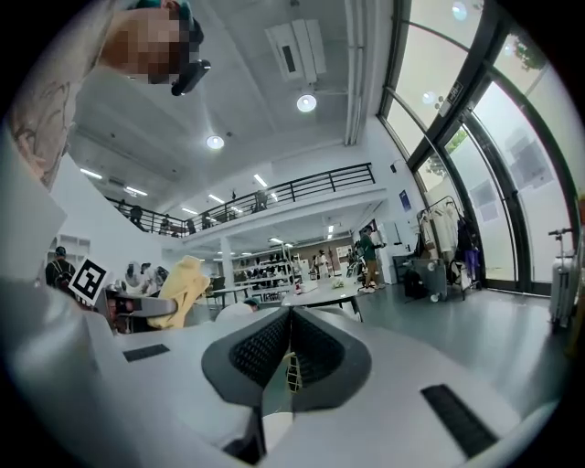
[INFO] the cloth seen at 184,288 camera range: 0.21 meters
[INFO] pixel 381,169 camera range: 3.30 meters
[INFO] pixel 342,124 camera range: 4.01 meters
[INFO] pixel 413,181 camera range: 2.35 meters
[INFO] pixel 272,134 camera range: 4.32 meters
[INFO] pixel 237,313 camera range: 1.30 meters
